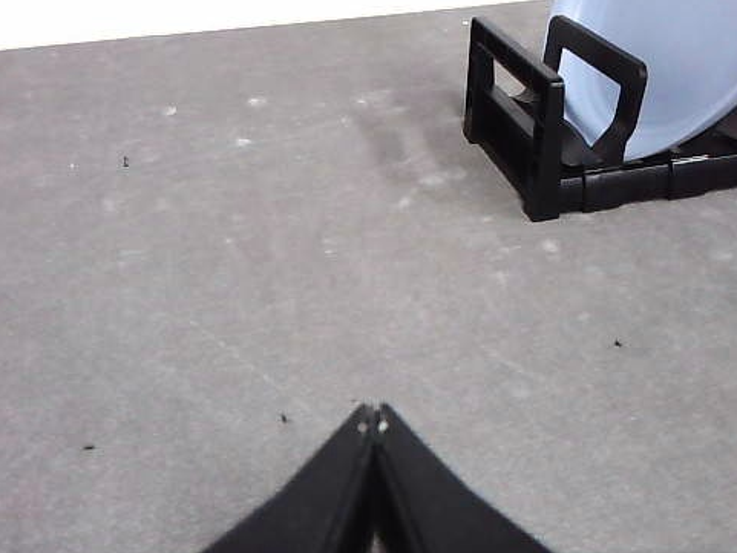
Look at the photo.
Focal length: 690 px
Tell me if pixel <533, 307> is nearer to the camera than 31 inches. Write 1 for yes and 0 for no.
1

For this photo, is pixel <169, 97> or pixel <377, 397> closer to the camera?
The closer one is pixel <377, 397>.

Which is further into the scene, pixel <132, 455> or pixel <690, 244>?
I'd go with pixel <690, 244>.

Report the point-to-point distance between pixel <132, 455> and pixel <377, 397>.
~3.7 inches

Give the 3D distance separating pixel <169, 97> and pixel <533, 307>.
It's about 13.9 inches.

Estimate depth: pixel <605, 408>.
It's about 10.5 inches away.

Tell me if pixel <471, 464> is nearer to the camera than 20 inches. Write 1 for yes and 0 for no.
1

